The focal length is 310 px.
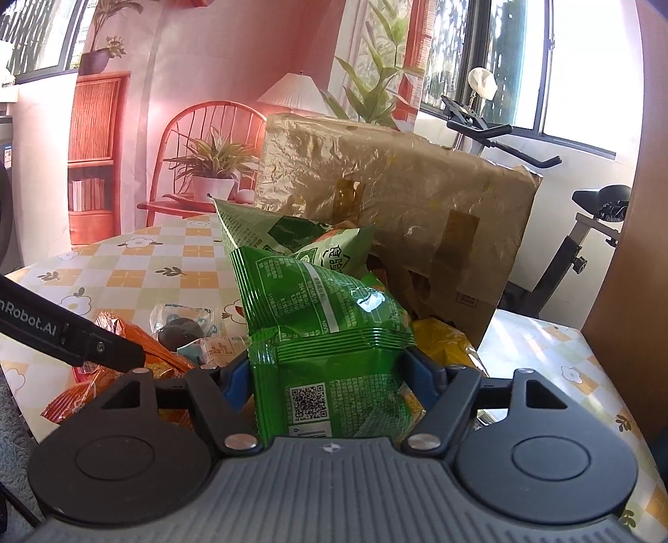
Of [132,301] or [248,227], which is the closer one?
[248,227]

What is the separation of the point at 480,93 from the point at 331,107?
103.2 centimetres

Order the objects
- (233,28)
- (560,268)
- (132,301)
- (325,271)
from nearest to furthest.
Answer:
1. (325,271)
2. (132,301)
3. (233,28)
4. (560,268)

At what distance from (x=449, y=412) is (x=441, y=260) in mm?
223

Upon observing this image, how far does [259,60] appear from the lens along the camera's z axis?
786mm

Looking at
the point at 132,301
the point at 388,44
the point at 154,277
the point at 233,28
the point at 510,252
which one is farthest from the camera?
the point at 388,44

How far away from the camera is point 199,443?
0.052 meters

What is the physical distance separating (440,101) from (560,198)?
0.975 meters

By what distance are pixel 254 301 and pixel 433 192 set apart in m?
0.199

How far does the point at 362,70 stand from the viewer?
0.915 m

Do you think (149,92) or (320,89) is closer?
(149,92)

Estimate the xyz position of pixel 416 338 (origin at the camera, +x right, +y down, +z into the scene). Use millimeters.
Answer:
(66, 50, 233)

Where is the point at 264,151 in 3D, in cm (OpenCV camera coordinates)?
(-7.7, -14.1, 33.1)

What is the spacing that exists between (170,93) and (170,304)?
763 mm

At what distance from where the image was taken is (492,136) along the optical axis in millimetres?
828

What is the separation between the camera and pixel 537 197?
111.6 cm

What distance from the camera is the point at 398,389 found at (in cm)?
11.4

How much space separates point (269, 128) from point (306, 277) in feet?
0.870

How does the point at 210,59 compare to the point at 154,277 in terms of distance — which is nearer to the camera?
the point at 154,277

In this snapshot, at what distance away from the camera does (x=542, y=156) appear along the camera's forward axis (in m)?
1.059

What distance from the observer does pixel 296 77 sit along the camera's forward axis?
85.1 centimetres

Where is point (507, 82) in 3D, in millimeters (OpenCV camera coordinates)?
(1011, -1104, 1321)

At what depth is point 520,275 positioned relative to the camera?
3.992 ft
